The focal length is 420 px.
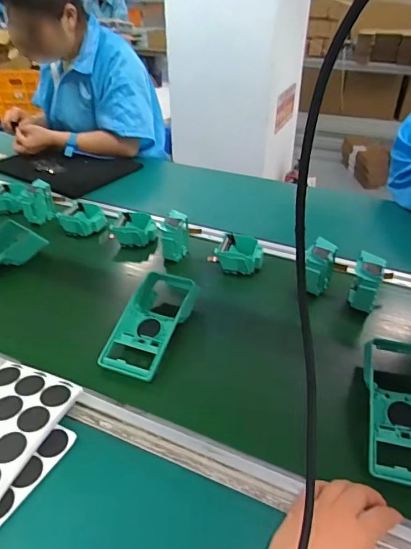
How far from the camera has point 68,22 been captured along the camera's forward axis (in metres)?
1.064

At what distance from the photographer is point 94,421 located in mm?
501

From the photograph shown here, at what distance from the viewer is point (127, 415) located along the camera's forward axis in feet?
1.664

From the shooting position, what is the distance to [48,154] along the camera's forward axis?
3.793ft

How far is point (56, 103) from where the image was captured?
1234 millimetres

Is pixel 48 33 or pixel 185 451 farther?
pixel 48 33

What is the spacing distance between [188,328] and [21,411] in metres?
0.257

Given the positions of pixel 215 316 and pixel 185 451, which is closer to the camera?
pixel 185 451

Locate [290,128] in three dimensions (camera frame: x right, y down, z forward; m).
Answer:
(0.415, -0.707, 2.023)

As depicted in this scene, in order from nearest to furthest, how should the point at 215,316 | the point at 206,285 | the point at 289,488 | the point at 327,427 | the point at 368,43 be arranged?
the point at 289,488
the point at 327,427
the point at 215,316
the point at 206,285
the point at 368,43

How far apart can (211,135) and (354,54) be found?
1.359 metres

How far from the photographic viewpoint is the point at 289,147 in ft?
6.829

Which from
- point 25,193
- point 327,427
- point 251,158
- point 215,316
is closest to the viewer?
point 327,427

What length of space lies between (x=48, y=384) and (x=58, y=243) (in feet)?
1.313

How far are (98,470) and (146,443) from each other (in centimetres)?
5.8

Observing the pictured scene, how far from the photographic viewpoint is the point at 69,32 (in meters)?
1.089

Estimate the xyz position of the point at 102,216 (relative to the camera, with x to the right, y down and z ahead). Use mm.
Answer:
(-217, -123, 881)

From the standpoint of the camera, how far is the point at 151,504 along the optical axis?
0.436 meters

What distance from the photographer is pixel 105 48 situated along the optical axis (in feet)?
3.610

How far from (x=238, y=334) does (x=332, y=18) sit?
2534 millimetres

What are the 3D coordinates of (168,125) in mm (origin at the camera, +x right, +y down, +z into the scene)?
(-162, -650, 1818)

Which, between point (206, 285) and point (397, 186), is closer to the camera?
point (206, 285)

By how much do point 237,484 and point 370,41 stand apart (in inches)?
103.47
